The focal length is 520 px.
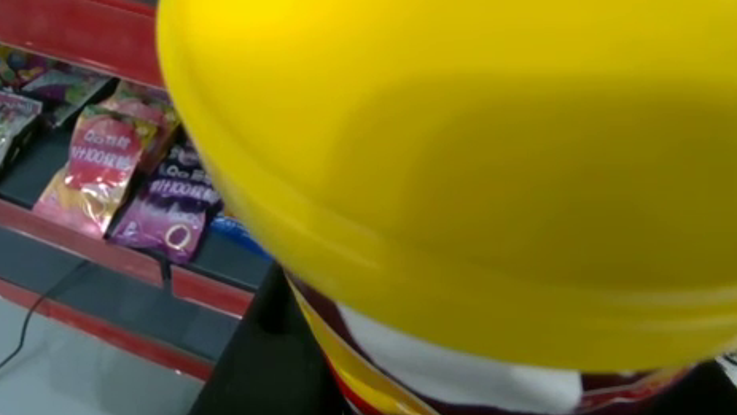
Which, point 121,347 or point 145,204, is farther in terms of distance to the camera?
point 121,347

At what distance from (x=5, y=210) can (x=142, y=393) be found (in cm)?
50.4

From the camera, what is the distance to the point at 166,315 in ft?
3.365

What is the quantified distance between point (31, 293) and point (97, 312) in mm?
148

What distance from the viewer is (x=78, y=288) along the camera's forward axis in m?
1.063

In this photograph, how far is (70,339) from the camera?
3.689 feet

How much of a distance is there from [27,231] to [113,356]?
471mm

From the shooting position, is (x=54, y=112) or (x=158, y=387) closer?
(x=54, y=112)

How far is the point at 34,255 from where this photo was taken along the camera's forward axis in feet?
3.617

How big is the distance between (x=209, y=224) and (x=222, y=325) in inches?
16.48

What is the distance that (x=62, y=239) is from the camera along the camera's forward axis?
27.62 inches

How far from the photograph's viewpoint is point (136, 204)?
0.680 meters

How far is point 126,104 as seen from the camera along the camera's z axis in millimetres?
742

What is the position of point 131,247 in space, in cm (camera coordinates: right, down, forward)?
(-28.9, 4.9, 65.6)

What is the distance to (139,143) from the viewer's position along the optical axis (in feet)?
2.289

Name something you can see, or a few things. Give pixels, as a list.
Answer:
- yellow lid (530,118)

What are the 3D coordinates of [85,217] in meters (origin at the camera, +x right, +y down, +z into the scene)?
(-0.357, 0.012, 0.682)

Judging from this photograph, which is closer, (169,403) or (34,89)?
(34,89)
